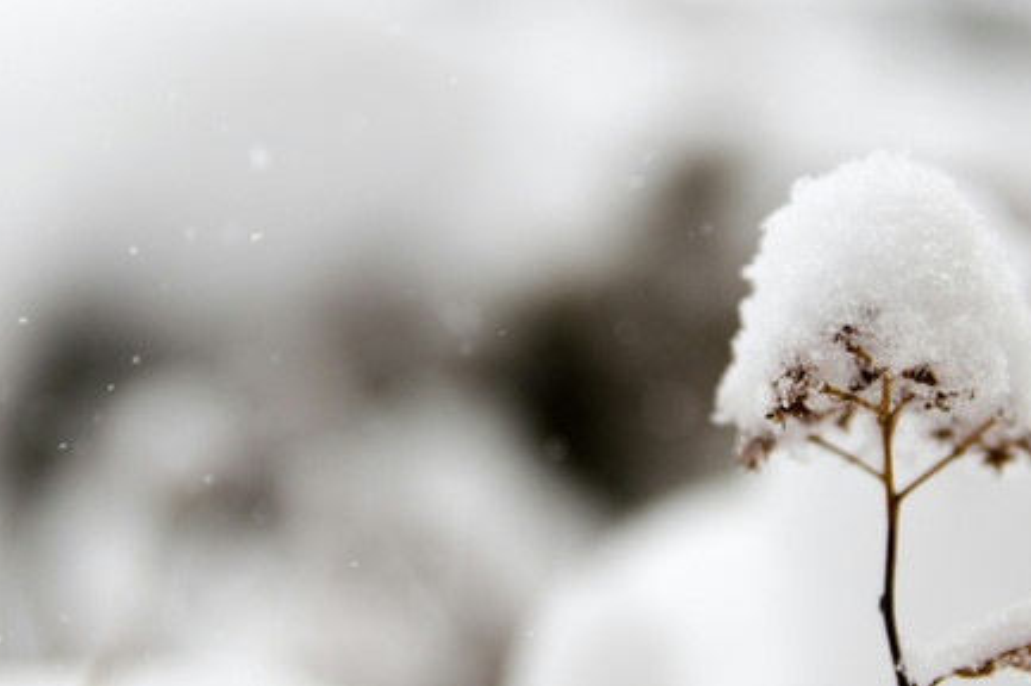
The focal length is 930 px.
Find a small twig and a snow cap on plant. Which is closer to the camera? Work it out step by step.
Small twig: at (948, 458), depth ~ 17.4 cm
Snow cap on plant: at (884, 317), depth ~ 15.0 cm
Compare the depths: 15.0 < 17.4
Answer: snow cap on plant
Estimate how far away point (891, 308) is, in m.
0.151
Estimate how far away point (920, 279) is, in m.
0.154
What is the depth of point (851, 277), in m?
0.155
